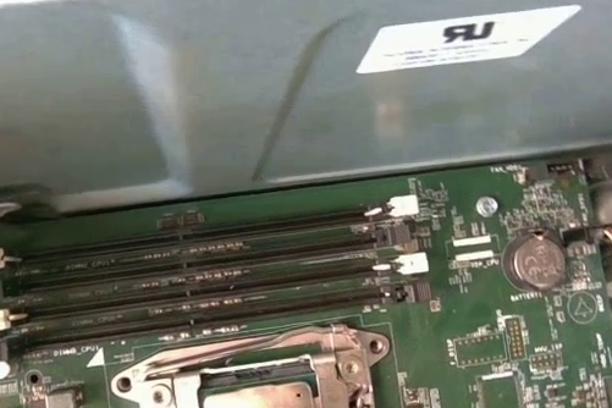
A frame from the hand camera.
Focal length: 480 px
How about the coin battery seen at (533,259), does it exceed 4 centimetres across? (Y/N)
Answer: N.
What depth would a depth sensor at the camera report for the coin battery seen at (533,259)? Answer in a sentence.
Answer: I'd estimate 18.2 centimetres.
Where along the depth axis is the cpu cover seen at (349,393), counting from the camera? Tell me briefly.
Answer: Roughly 17.5 centimetres from the viewpoint.
Q: distance between the cpu cover seen at (349,393) and the coin battery seen at (533,259)? Tell me briefly.
Answer: About 8.7 centimetres.
